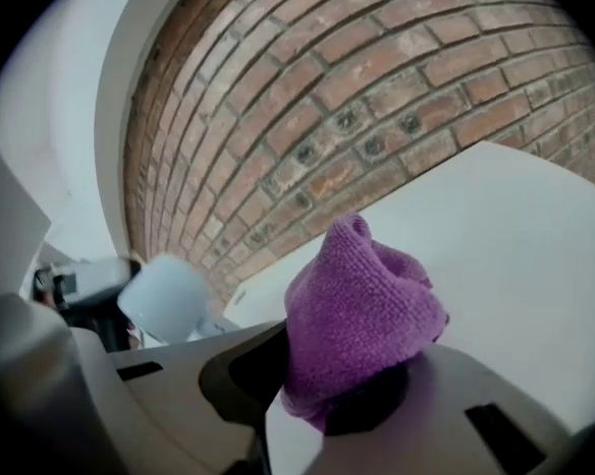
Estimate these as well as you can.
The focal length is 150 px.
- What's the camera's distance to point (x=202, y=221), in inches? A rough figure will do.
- About 18 inches
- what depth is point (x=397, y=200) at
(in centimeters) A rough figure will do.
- About 24 centimeters
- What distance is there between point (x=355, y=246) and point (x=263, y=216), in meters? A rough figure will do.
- About 0.33 meters
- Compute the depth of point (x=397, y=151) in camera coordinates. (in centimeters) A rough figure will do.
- About 22 centimeters
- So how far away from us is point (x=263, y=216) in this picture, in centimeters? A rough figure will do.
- About 38 centimeters
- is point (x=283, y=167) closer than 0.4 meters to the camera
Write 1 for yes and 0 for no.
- 1
